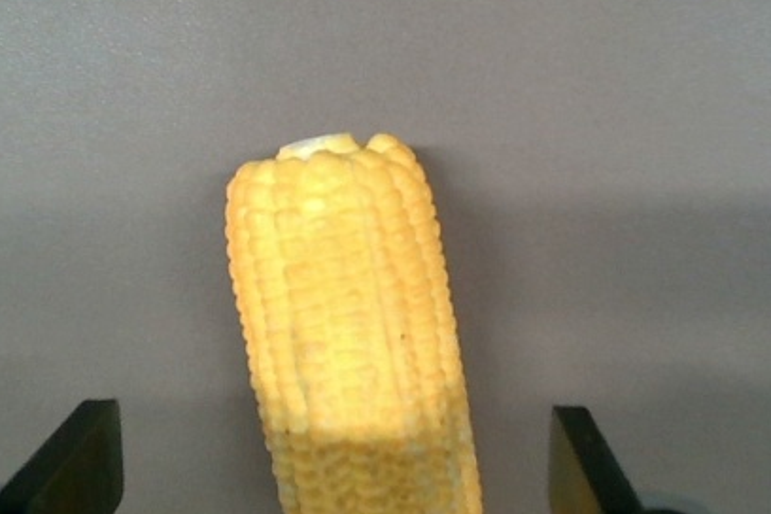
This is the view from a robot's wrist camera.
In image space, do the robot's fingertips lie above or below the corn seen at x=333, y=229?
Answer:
below
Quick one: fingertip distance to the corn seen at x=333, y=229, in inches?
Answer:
1.7
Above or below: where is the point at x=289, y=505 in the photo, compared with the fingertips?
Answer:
below
